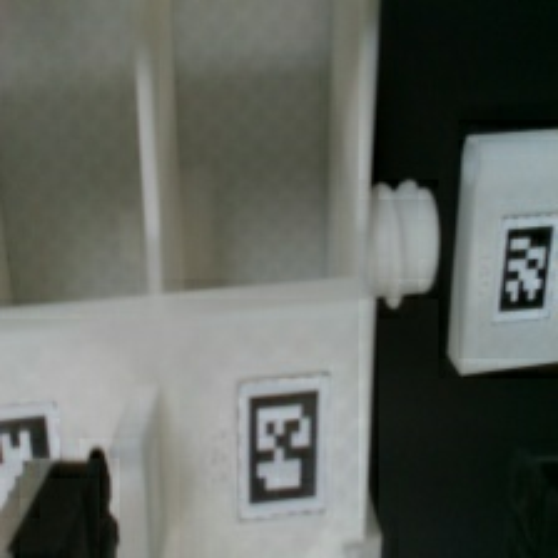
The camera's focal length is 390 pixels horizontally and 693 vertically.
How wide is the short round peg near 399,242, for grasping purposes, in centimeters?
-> 2.3 centimeters
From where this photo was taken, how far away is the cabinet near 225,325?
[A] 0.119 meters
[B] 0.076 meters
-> [A] 0.119 meters
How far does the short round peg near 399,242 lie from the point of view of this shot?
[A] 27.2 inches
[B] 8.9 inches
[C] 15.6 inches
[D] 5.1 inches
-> [D] 5.1 inches
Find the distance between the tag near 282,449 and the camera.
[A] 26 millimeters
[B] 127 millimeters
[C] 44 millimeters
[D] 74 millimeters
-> [B] 127 millimeters
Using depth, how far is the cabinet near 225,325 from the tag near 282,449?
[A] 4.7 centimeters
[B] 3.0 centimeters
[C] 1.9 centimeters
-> [B] 3.0 centimeters
